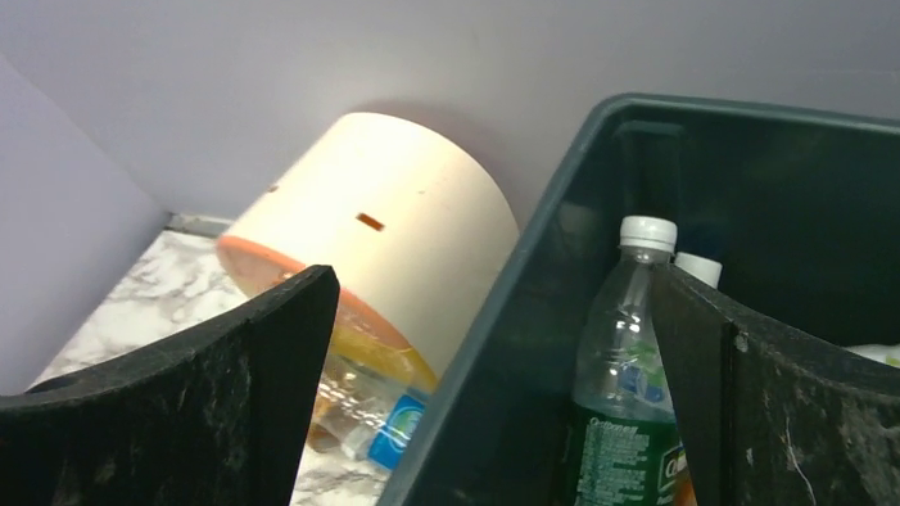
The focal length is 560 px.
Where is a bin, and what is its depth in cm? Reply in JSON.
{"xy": [872, 221], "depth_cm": 29.3}
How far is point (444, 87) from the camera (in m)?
0.486
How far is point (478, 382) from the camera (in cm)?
23.1
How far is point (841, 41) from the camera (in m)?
0.346
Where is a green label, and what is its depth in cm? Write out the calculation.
Position in the image: (625, 455)
Edges: (566, 456), (677, 474)
Size in pixels = √((677 - 566)² + (474 - 456)²) = 112 px
True size ≈ 5.8 cm
Depth = focal length × true size / size in pixels = 560 × 5.8 / 112 = 29.0 cm
